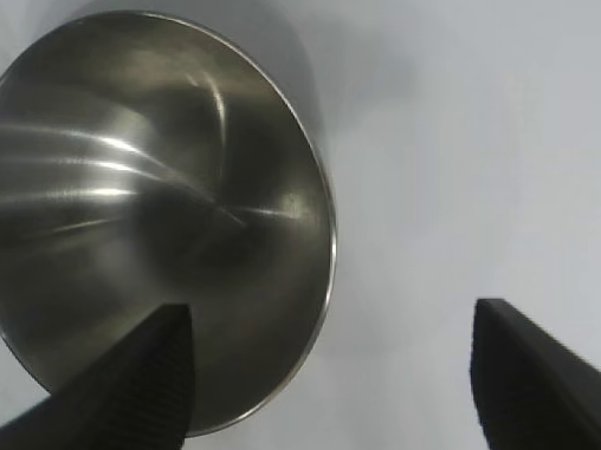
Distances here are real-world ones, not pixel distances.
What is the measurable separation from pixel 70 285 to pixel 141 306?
4.3 cm

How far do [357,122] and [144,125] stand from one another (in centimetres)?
13.4

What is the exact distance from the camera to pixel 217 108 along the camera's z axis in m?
0.371

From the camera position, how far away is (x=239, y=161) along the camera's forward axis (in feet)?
1.217

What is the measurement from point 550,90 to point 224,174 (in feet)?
0.641

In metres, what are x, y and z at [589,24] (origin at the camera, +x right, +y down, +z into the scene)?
(0.156, -0.108, 0.319)

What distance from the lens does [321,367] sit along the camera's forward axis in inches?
14.87

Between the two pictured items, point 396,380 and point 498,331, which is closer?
point 498,331

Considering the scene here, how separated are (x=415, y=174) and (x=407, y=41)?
0.077m

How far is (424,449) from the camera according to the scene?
364mm

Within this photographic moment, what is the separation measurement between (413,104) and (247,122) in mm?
99

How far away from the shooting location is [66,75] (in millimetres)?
341

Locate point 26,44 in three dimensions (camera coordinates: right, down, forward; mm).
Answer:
(-186, -124, 417)

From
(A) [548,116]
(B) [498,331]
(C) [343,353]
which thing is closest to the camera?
(B) [498,331]

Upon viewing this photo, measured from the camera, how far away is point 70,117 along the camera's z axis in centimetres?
35.9

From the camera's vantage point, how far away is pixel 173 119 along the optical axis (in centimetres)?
37.8

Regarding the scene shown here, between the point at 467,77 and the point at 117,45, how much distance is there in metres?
0.196

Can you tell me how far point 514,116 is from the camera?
1.094ft

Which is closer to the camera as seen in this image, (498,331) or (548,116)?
(498,331)

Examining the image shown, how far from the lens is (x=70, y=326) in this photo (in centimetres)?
35.3

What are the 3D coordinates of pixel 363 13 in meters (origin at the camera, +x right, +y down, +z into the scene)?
(0.037, -0.125, 0.352)

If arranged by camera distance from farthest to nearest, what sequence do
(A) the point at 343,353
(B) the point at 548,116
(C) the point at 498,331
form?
(A) the point at 343,353 > (B) the point at 548,116 > (C) the point at 498,331

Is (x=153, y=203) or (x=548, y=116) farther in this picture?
(x=153, y=203)
